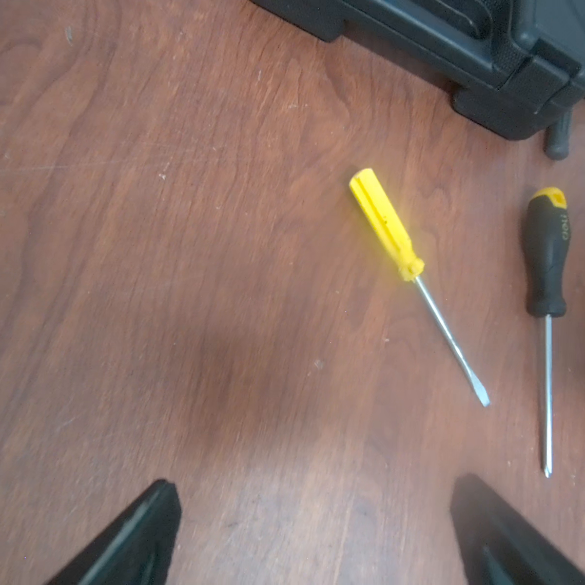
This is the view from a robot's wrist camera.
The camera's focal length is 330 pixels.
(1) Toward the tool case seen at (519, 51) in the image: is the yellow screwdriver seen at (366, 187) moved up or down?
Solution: Up
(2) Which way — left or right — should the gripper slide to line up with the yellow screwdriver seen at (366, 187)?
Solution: Right
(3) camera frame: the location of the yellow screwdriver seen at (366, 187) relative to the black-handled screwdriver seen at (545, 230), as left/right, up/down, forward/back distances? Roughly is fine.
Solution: Left by 13 centimetres; up by 2 centimetres; back by 3 centimetres
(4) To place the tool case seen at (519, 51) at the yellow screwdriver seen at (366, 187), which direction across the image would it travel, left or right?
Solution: Left
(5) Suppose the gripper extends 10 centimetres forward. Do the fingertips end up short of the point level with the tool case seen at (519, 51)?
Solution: Yes
